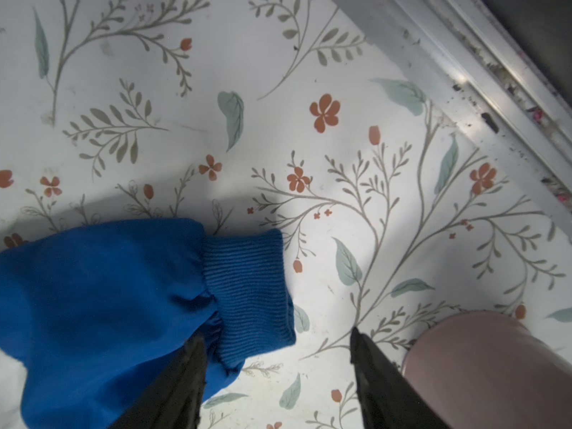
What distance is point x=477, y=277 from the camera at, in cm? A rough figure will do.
15 cm

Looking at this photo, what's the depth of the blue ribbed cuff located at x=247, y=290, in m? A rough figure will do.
0.12 m

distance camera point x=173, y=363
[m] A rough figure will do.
0.08 m

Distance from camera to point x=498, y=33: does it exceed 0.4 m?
Nope

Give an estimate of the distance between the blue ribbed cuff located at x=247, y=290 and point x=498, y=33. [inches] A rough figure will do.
9 in

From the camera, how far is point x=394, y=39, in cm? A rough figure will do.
13 cm

